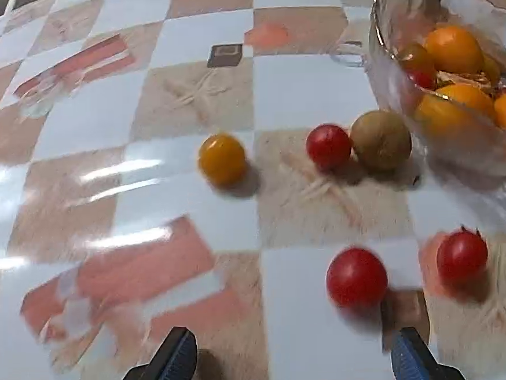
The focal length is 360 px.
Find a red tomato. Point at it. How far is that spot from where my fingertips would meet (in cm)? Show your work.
Where the fingertips would meet: pixel (292, 332), depth ≈ 13.1 cm
Red tomato: pixel (355, 278), depth ≈ 11.9 cm
Forward = object depth - fingertip depth = 11.9 - 13.1 = -1.2 cm
Right of the fingertips ≈ 2.1 cm
Down from the fingertips ≈ -2.1 cm
Straight-line distance = sqrt(forward^2 + right^2 + down^2) = sqrt((-1.2)^2 + 2.1^2 + (-2.1)^2) = 3.2 cm
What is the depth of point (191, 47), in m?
0.197
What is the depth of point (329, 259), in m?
0.141
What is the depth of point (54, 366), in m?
0.118
